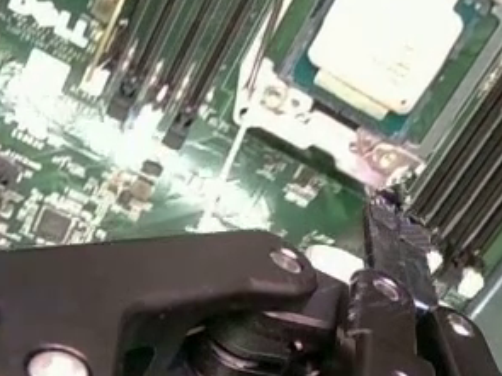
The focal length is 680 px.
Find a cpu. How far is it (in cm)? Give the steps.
Location: (387, 34)
Endpoints: (334, 3), (439, 68)
Size in pixels = √((439 - 334)² + (68 - 3)²) = 123 px
Real size ≈ 4.2 cm
Distance = focal length · real size / size in pixels = 680 · 4.2 / 123 = 23.2 cm
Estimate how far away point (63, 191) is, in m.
0.251
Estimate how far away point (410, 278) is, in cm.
14.2
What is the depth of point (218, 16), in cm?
22.4
